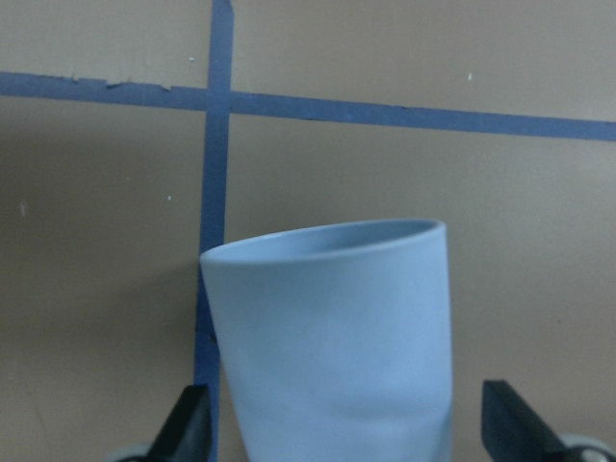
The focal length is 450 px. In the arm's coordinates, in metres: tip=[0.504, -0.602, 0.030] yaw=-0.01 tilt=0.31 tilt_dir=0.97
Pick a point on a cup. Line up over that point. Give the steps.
Cup: at (332, 338)
Going straight down, the gripper lands at: (343, 393)
Gap right in the image: about -0.005 m
Gap up in the image: about 0.020 m
Image right, in the arm's axes = (cos(yaw), sin(yaw)) = (cos(-0.01), sin(-0.01)) = (1.000, -0.010)
Image up, in the arm's axes = (-sin(yaw), cos(yaw)) = (0.010, 1.000)
Move = gap right * image right + gap up * image up = -0.005 * (1.000, -0.010) + 0.020 * (0.010, 1.000) = (-0.005, 0.020) m
Target = tip + move = (0.504, -0.602) + (-0.005, 0.020) = (0.499, -0.582) m
Distance to move = sqrt((-0.005)^2 + 0.020^2) = 0.021 m
Lined up before moving (within 0.02 m)? 0.021 >= 0.02, so no
